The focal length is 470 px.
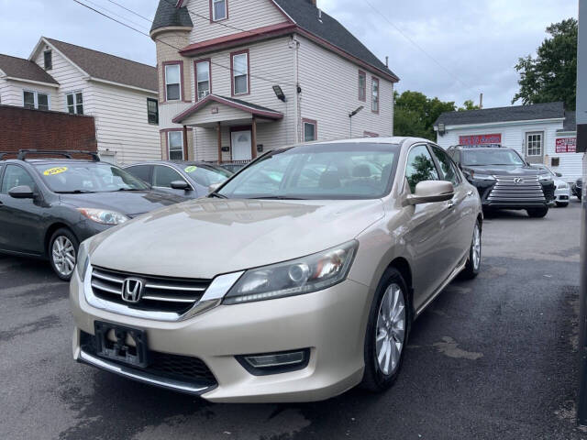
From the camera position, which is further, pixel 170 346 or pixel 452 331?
pixel 452 331

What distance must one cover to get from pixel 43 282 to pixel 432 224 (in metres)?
4.47

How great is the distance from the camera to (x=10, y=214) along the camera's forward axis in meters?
6.00

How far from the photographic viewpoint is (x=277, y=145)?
58.5ft

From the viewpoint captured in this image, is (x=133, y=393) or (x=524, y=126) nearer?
(x=133, y=393)

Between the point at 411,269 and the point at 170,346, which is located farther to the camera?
the point at 411,269

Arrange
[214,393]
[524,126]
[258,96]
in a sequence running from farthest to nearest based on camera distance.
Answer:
[524,126]
[258,96]
[214,393]

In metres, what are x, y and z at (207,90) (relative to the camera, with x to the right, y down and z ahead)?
(-3.48, -5.27, 19.20)

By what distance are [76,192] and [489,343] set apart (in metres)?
4.90

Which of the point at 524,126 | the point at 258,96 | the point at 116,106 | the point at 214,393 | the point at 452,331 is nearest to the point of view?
the point at 214,393

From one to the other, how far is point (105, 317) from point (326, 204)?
4.70 feet

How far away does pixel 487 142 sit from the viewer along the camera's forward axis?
95.0 ft

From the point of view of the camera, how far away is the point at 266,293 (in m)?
2.17

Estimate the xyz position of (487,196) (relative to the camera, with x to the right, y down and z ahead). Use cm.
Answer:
(445, -54, 1084)

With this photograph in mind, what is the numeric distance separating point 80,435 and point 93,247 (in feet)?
3.35

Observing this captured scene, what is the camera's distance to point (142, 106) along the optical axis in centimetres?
2433

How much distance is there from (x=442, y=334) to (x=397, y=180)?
1325mm

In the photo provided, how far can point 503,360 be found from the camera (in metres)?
3.20

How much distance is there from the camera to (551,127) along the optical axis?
27.0m

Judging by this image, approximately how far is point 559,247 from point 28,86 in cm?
2366

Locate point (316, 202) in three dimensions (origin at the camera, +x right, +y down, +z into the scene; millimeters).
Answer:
(154, -118, 3121)

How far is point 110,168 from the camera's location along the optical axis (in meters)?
6.73

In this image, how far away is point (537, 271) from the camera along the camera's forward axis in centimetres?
564
